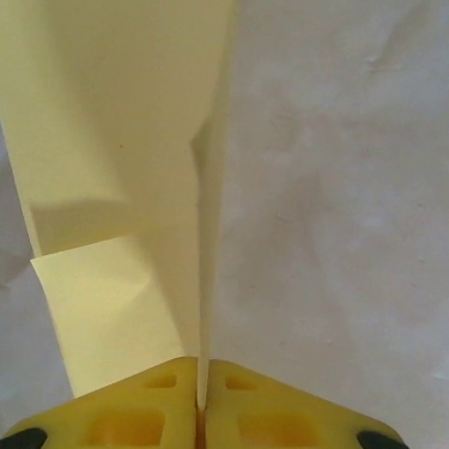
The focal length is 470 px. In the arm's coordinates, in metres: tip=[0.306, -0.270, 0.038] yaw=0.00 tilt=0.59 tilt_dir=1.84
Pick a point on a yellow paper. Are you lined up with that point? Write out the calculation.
Yellow paper: at (103, 16)
Spot straight below the gripper: (219, 358)
Offset right in the picture ≈ -0.032 m
Offset up in the picture ≈ 0.093 m
Picture right, in the arm's axes = (cos(yaw), sin(yaw)) = (cos(0.00), sin(0.00)) = (1.000, 0.000)
Picture up, in the arm's axes = (-sin(yaw), cos(yaw)) = (0.000, 1.000)
Move = offset right × picture right + offset up × picture up = -0.032 × (1.000, 0.000) + 0.093 × (0.000, 1.000) = (-0.032, 0.093) m
Target = tip + move = (0.306, -0.270) + (-0.032, 0.093) = (0.274, -0.177) m
Distance to move = √((-0.032)² + 0.093²) = 0.098 m
Lined up (within 0.02 m)? 0.098 ≥ 0.02, so no
